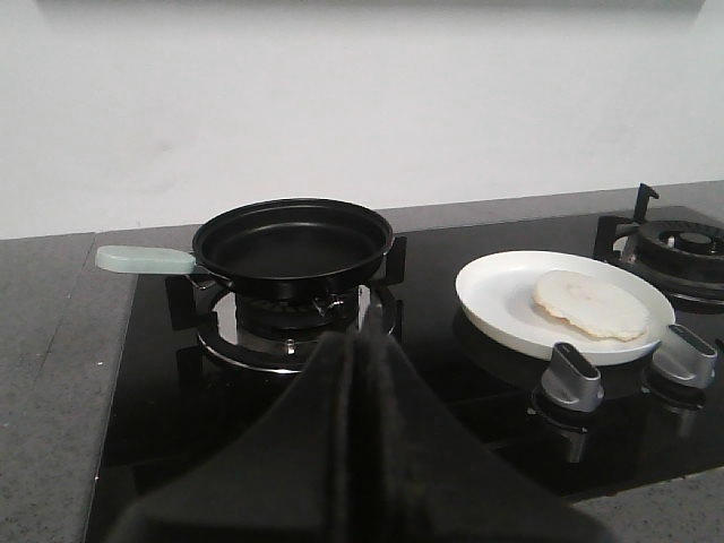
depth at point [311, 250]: 51.6 centimeters
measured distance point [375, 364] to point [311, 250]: 41.6 centimeters
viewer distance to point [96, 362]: 45.1 centimeters
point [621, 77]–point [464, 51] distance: 26.0 centimeters
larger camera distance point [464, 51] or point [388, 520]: point [464, 51]
